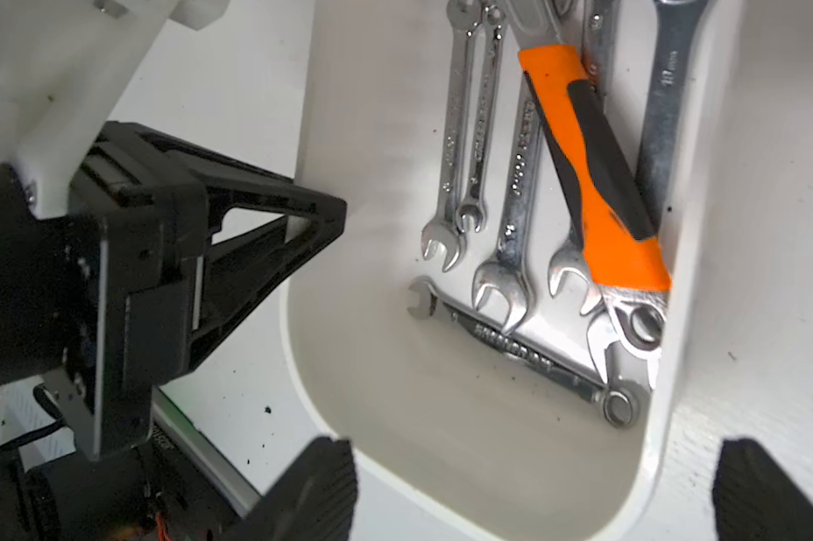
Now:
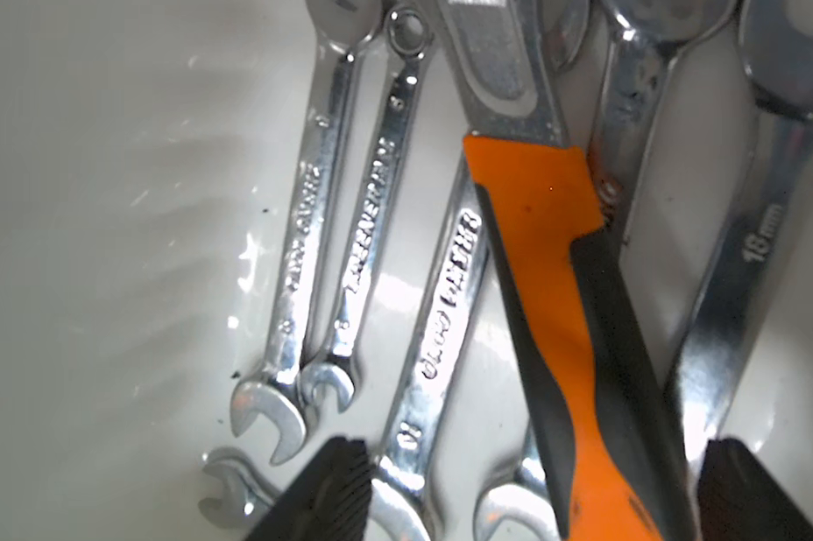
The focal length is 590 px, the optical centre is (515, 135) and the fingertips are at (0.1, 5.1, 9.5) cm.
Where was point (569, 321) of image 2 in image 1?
[570, 123]
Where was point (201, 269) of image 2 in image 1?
[404, 162]
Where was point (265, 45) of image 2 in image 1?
[430, 40]
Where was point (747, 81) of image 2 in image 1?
out of view
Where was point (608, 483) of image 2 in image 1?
[598, 207]
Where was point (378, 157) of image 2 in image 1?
[485, 84]
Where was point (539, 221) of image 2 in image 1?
[552, 79]
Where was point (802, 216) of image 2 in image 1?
[689, 58]
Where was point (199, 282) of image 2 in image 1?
[403, 169]
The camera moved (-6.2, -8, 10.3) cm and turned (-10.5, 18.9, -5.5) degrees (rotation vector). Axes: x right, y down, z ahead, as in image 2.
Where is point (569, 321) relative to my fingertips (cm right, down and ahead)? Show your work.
Same point in image 1: (570, 123)
Lens distortion: small
Without the rotation = (570, 123) rotated by (10.5, -18.9, 5.5) degrees = (378, 7)
Disparity in y = 7 - 321 = -314 px
Pixels from centre = 7 - 135 = -128 px
Depth = (focal length · move down - pixels from centre · move ahead) / disparity = (590 · (-8) - (-128) · 10.3) / (-314) = (-4720 - (-1318.4)) / (-314) = -3401.6 / (-314) = 10.8 cm
Right of the camera ≈ 1.0 cm
Down from the camera ≈ 3.2 cm
From the fingertips = (right, down, depth) - fingertips = (1.0, 3.2, 10.8) - (0.1, 5.1, 9.5) = (0.9, -1.9, 1.3) cm
Would closing now pinch that exact spot? no
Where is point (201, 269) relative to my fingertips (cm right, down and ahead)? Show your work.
Same point in image 1: (404, 162)
Lens distortion: small
Without the rotation = (404, 162) rotated by (10.5, -18.9, 5.5) degrees = (181, 26)
Disparity in y = 26 - 269 = -243 px
Pixels from centre = 26 - 135 = -109 px
Depth = (focal length · move down - pixels from centre · move ahead) / disparity = (590 · (-8) - (-109) · 10.3) / (-243) = (-4720 - (-1122.7)) / (-243) = -3597.3 / (-243) = 14.8 cm
Right of the camera ≈ -7.9 cm
Down from the camera ≈ 3.1 cm
From the fingertips = (right, down, depth) - fingertips = (-7.9, 3.1, 14.8) - (0.1, 5.1, 9.5) = (-8.0, -2.0, 5.3) cm
Would closing now pinch that exact spot? no
